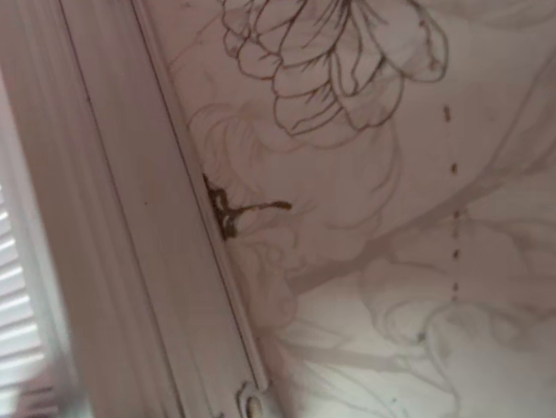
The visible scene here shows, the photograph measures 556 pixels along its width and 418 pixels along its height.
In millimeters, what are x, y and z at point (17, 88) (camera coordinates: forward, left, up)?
(81, 45, 20)

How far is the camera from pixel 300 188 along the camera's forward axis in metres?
0.133

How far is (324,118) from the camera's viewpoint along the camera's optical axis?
130 millimetres

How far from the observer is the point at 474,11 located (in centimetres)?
11.8

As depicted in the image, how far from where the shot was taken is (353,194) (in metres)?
0.129

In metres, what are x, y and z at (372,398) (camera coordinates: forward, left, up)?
(0.132, -0.019, -0.039)

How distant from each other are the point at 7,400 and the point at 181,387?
0.035 meters

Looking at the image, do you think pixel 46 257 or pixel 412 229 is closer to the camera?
pixel 46 257

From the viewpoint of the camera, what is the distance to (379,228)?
128 mm

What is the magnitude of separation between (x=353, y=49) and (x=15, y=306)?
0.299 feet

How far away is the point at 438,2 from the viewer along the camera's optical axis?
0.394 ft

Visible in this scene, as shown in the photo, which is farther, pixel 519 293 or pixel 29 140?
pixel 519 293

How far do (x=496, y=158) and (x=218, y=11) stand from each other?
0.070 meters

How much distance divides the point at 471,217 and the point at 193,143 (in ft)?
0.212

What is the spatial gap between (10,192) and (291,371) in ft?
0.277

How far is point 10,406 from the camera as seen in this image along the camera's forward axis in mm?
94

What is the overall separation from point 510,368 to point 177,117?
8.7 centimetres

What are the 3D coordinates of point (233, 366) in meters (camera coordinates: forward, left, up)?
(0.121, 0.011, -0.033)

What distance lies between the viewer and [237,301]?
13.5 centimetres

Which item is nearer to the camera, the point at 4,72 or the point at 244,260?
the point at 4,72

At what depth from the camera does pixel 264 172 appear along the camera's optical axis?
13.5 centimetres
